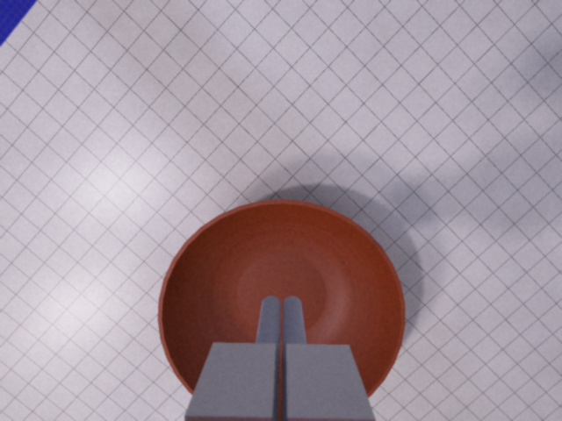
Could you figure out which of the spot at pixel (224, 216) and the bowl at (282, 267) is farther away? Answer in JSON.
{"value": "bowl at (282, 267)"}

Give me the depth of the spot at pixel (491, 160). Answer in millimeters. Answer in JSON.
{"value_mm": 296}

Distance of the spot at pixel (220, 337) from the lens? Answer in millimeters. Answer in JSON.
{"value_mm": 307}

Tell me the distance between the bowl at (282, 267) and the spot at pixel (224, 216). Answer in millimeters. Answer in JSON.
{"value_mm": 79}

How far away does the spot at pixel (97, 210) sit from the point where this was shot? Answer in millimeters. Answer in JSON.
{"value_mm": 304}

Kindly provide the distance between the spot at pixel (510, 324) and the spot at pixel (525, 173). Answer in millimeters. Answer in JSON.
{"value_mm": 128}

